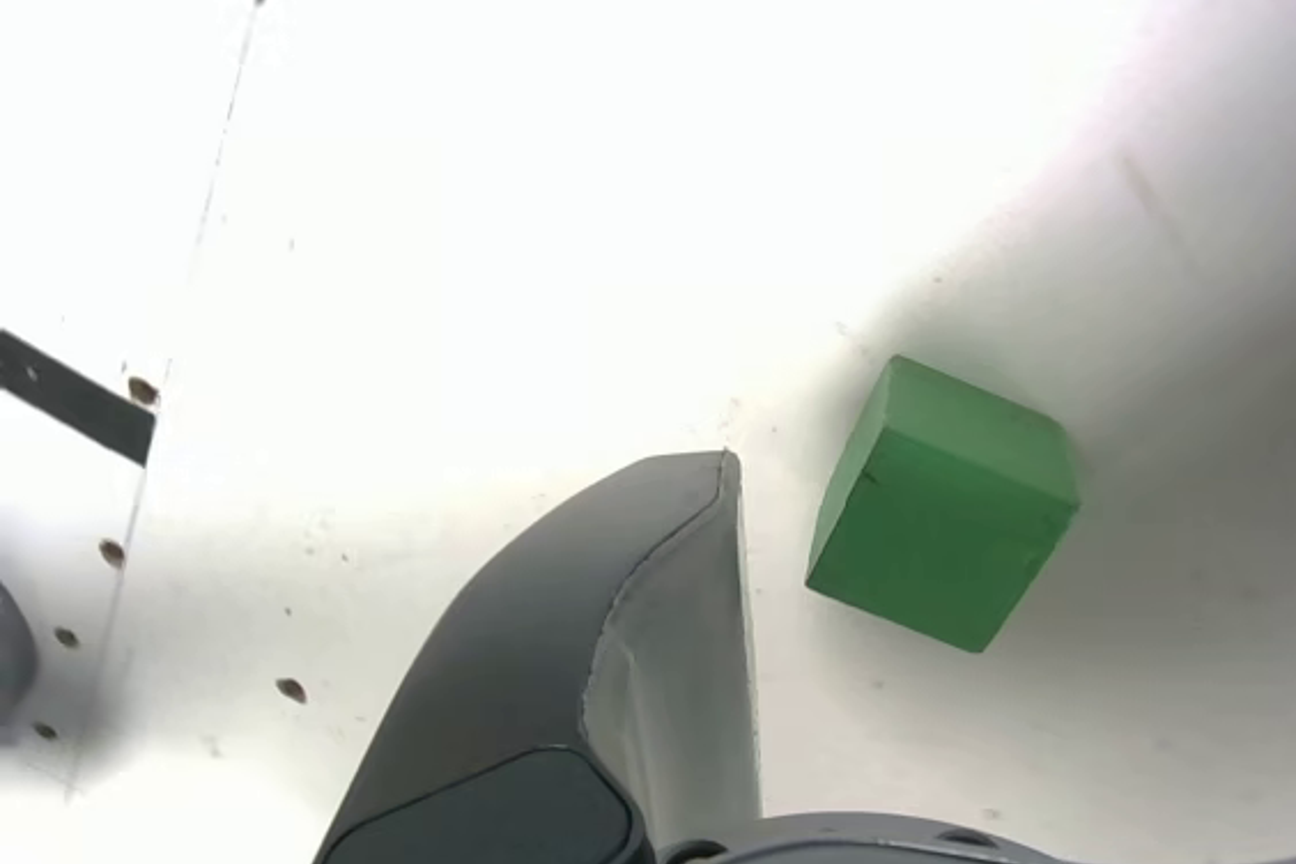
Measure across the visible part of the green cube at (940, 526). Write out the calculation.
Actual span ≈ 5.3 cm
Edges: (899, 624), (995, 395)
Span in the image = √((995 - 899)² + (624 - 395)²) = 248 px
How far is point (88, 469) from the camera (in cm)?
25.9
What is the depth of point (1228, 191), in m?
0.17
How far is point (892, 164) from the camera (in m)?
0.18
